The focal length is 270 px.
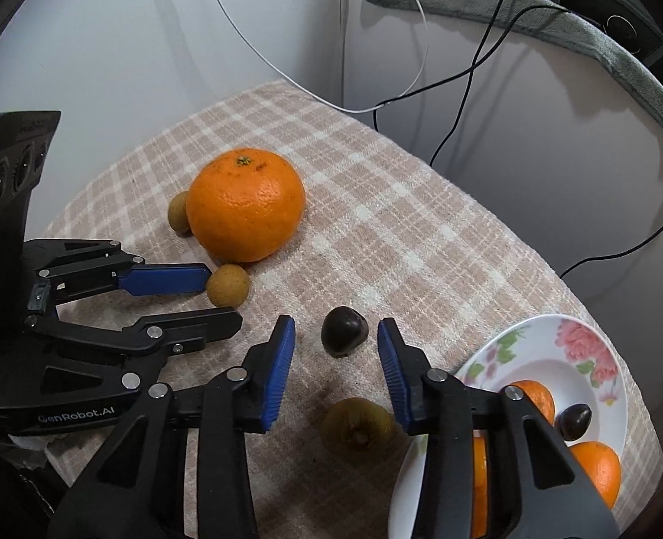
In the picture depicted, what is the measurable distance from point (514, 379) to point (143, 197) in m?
0.312

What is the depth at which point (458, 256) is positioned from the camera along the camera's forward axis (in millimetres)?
168

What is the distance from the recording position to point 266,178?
135 millimetres

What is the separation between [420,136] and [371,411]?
38.3 centimetres

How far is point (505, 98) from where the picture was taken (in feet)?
0.698

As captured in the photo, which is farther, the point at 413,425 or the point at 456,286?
the point at 456,286

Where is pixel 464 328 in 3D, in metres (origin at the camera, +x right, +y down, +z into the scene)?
(0.081, 0.037, 0.145)

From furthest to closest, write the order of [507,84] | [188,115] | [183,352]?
[188,115] > [507,84] > [183,352]

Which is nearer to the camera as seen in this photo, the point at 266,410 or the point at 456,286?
the point at 266,410

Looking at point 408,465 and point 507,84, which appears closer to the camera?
point 408,465

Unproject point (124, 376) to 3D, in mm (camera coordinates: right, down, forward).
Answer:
(-72, 38, 67)

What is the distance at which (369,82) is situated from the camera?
0.350 metres

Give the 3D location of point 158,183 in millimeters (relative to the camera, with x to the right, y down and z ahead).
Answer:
(-164, -79, 203)

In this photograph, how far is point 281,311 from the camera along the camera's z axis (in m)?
0.151

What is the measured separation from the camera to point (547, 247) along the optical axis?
0.282 meters

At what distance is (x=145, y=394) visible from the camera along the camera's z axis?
0.061 m

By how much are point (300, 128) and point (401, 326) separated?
0.204 m

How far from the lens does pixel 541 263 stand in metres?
0.167

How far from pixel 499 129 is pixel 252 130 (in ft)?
0.954

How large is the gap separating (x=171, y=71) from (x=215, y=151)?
141mm

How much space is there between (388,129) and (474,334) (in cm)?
36.9

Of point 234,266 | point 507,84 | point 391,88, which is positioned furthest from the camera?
point 391,88

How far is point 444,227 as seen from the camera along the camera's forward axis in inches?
7.05
